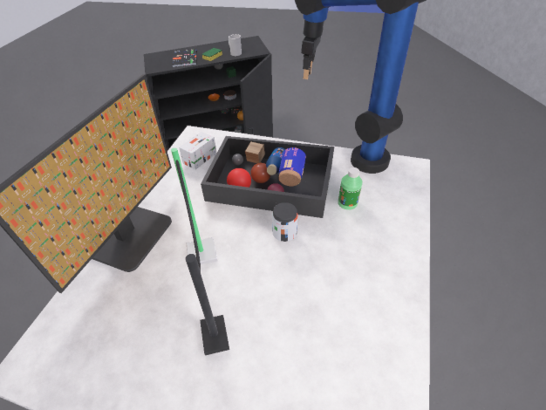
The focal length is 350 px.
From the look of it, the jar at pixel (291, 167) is 105.7 cm from the camera.
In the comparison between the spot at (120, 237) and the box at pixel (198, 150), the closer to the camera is the spot at (120, 237).
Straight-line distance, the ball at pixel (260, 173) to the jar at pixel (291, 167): 12.8 cm.
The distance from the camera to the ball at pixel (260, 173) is 114.2 cm.
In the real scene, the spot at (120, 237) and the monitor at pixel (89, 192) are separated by 21.2 cm, point to point.
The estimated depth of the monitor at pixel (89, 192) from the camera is 82.8 cm.
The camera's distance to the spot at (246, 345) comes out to 80.1 cm.
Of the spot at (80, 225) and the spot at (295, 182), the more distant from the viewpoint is the spot at (295, 182).
